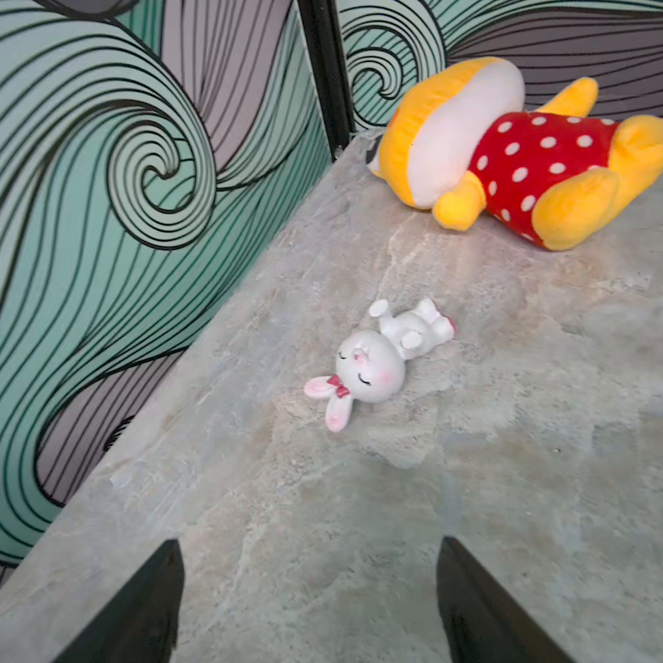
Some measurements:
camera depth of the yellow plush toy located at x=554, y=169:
9.0 in
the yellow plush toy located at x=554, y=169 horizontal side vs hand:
right
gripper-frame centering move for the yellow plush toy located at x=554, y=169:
6.0 in to the right, 2.9 in up
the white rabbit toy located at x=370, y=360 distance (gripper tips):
4.9 in
